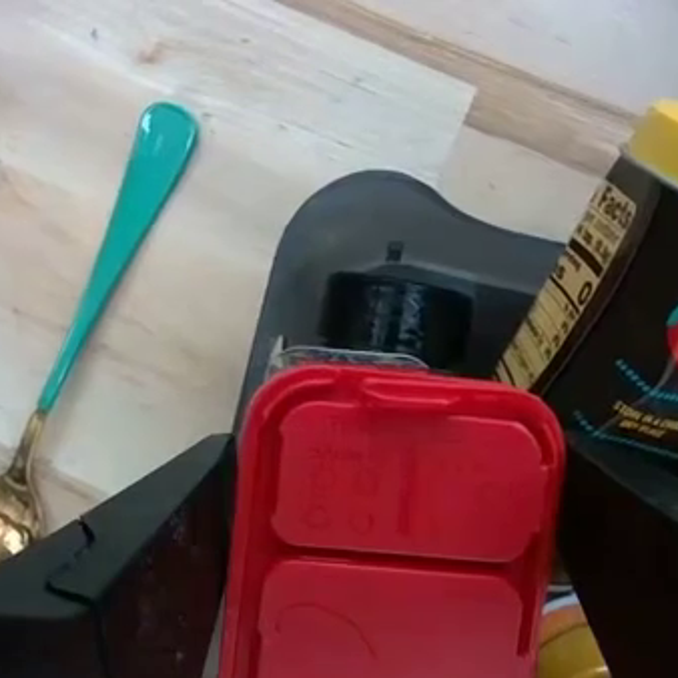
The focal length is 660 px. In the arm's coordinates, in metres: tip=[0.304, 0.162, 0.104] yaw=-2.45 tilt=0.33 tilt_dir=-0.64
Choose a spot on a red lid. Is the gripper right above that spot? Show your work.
Red lid: at (398, 498)
Where the gripper would land: (409, 471)
Error right in the image ≈ -0.002 m
Error up in the image ≈ 0.001 m
Image right, in the arm's axes = (cos(yaw), sin(yaw)) = (cos(-2.45), sin(-2.45)) = (-0.770, -0.638)
Image up, in the arm's axes = (-sin(yaw), cos(yaw)) = (0.638, -0.770)
Move = error right · image right + error up · image up = -0.002 · (-0.770, -0.638) + 0.001 · (0.638, -0.770) = (0.002, 0.001) m
Target = tip + move = (0.304, 0.162) + (0.002, 0.001) = (0.306, 0.163) m
Length of the move = √(0.002² + 0.001²) = 0.002 m
Lined up (within 0.02 m)? 0.002 < 0.02, so yes
